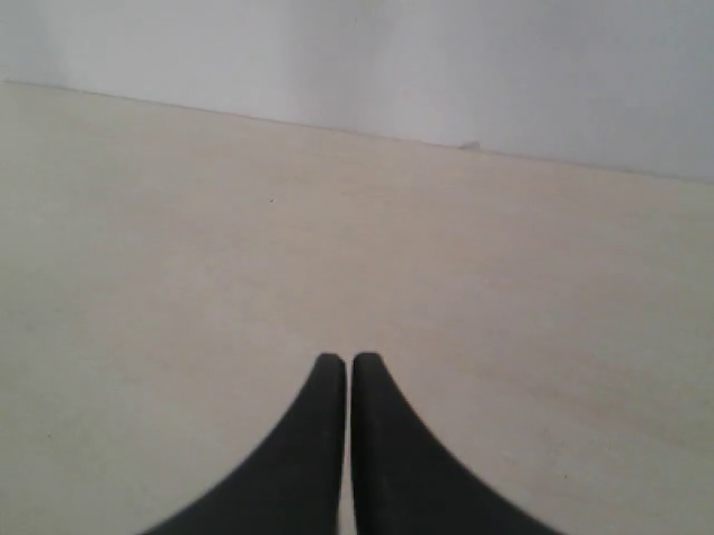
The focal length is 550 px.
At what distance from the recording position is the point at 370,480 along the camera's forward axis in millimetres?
72

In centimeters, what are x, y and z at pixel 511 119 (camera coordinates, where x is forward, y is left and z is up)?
(48.4, -13.7, 11.0)

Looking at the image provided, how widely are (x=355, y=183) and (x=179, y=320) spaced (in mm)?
206

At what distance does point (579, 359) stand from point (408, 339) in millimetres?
98

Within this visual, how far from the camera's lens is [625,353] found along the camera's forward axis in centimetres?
31.1

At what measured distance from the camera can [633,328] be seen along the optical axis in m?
0.33

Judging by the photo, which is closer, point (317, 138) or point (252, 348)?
point (252, 348)

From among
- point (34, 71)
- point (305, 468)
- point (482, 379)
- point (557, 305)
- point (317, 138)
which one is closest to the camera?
point (305, 468)

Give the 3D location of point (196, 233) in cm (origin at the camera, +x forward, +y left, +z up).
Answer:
(47.7, 13.7, 1.0)

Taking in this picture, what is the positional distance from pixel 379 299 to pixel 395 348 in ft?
0.15

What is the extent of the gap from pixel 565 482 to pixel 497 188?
0.871 ft

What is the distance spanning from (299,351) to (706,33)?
1.108 feet

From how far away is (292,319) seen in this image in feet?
1.22

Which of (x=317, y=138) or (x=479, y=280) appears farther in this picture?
(x=317, y=138)

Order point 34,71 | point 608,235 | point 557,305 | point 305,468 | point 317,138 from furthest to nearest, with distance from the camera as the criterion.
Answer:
point 34,71 > point 317,138 > point 608,235 > point 557,305 > point 305,468

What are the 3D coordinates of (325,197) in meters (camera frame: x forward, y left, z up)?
(0.498, 0.028, 0.043)

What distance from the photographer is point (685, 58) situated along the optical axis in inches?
15.00

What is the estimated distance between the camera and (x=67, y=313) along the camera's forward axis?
41.0cm

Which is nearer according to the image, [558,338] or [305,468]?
[305,468]

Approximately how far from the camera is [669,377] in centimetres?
29.5

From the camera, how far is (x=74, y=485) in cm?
29.2

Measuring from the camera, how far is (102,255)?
468mm

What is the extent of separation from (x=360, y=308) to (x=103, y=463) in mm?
174
